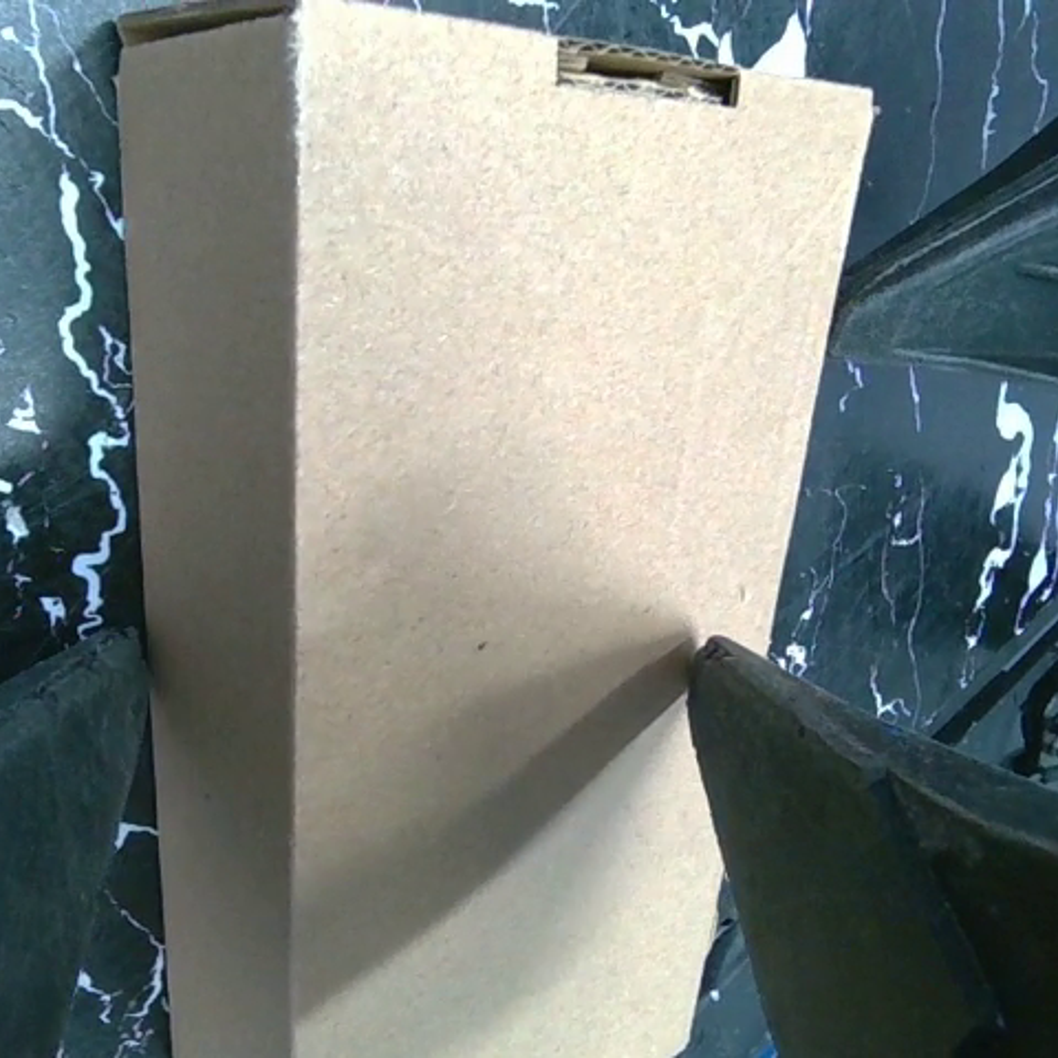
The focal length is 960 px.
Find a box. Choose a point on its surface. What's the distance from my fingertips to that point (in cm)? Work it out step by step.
Where the fingertips would meet: pixel (412, 651), depth ≈ 14.9 cm
Box: pixel (488, 230), depth ≈ 9.9 cm
Ahead = object depth - fingertip depth = 9.9 - 14.9 = -5.0 cm
Right of the fingertips ≈ 0.9 cm
Down from the fingertips ≈ -5.0 cm
Straight-line distance = √(ahead² + right² + down²) = √((-5.0)² + 0.9² + (-5.0)²) = 7.1 cm
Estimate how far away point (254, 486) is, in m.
0.105
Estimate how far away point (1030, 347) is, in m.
0.195
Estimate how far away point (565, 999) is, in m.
0.161
